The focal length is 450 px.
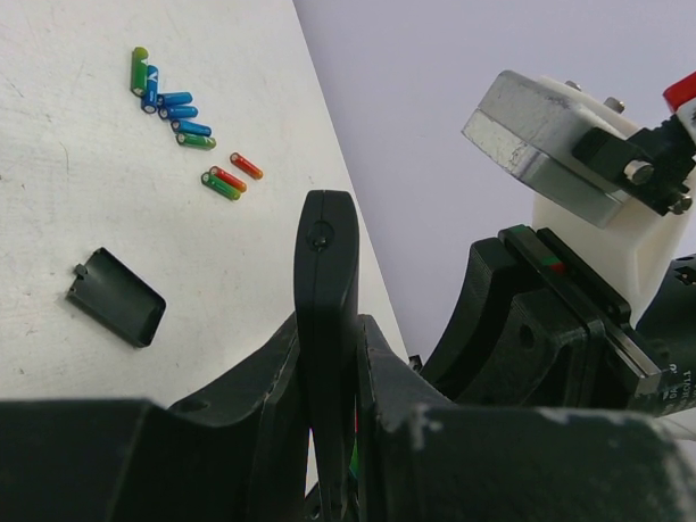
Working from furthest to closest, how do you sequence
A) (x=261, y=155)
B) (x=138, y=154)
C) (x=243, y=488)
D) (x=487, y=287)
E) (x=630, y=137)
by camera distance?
1. (x=261, y=155)
2. (x=138, y=154)
3. (x=487, y=287)
4. (x=630, y=137)
5. (x=243, y=488)

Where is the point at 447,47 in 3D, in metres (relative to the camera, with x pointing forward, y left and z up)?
(0.764, -0.170, 0.364)

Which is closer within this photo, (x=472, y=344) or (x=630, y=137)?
(x=630, y=137)

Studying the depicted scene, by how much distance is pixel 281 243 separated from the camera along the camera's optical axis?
48.8 cm

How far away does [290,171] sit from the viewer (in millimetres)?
568

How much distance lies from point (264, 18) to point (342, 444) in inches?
26.68

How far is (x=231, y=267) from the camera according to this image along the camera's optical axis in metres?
0.390

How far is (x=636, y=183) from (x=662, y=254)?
2.9 cm

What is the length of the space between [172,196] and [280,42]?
17.39 inches

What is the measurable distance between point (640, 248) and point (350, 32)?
0.814m

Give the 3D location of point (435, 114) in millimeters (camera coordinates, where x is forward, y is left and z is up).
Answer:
(776, -150, 253)

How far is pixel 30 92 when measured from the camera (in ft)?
0.854

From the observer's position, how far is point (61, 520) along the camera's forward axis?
2.9 centimetres

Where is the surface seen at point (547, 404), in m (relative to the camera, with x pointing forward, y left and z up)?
(0.143, -0.065, -0.047)

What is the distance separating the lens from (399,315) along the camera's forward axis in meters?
0.814

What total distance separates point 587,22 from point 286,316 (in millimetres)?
655

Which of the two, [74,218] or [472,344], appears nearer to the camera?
[472,344]

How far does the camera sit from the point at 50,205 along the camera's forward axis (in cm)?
24.9

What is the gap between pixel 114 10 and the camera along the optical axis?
35.3cm

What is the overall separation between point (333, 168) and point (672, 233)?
63.6 centimetres

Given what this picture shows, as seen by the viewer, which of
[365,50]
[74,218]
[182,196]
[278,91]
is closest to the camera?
[74,218]

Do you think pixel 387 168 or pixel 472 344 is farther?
pixel 387 168

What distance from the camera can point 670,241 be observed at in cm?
12.3
